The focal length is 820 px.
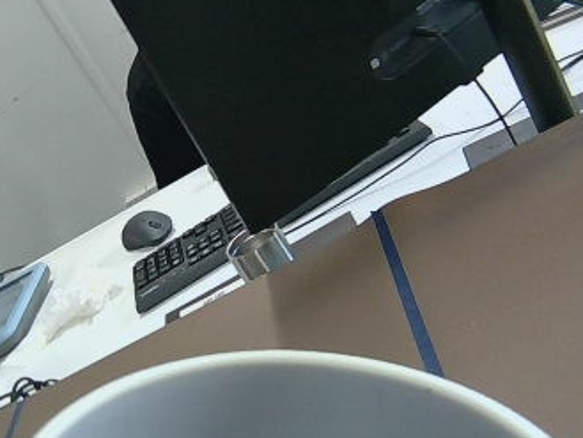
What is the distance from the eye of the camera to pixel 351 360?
0.148 metres

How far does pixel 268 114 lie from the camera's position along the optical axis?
730 mm

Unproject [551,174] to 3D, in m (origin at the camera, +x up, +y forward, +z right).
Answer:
(0.033, 0.657, 0.199)

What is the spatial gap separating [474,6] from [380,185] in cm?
27.9

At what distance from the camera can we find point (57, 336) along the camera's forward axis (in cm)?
114.5

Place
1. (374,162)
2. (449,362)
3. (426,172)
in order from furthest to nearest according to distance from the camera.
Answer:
(374,162) > (426,172) > (449,362)

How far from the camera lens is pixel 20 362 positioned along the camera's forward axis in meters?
1.136

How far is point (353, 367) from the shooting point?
147 millimetres

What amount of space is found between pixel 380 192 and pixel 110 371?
41.1 cm

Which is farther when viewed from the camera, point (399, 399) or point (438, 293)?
point (438, 293)

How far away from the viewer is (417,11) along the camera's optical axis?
773 mm

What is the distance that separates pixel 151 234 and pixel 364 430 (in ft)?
3.682

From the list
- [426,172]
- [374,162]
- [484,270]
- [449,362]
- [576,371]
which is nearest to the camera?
[576,371]

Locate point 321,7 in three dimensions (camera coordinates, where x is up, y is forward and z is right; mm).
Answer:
(182, 727, 25)

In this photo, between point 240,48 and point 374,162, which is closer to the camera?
point 240,48

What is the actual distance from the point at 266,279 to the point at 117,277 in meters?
0.515

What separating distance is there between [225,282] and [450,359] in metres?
0.491

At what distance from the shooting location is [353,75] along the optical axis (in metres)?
0.757

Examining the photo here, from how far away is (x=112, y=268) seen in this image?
1.242 m

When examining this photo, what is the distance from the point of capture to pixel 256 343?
666mm

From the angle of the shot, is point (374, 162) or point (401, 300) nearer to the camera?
point (401, 300)

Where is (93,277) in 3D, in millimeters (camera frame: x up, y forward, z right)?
(-90, 1235, -305)

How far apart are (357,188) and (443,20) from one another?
302mm
